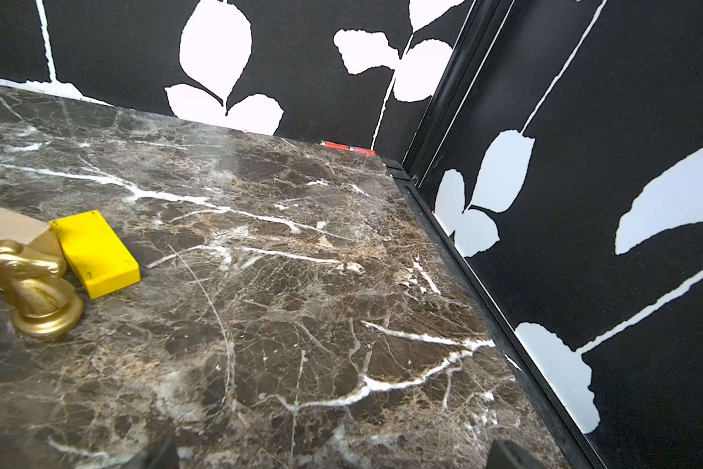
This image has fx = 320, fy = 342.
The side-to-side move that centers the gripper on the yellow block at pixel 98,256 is 14.2 cm left.
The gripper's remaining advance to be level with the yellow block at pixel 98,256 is 11.4 cm.
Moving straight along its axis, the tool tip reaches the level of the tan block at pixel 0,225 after 10.0 cm.
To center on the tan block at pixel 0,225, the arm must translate left.
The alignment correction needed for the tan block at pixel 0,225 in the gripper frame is 17.9 cm left and 3.2 cm up.
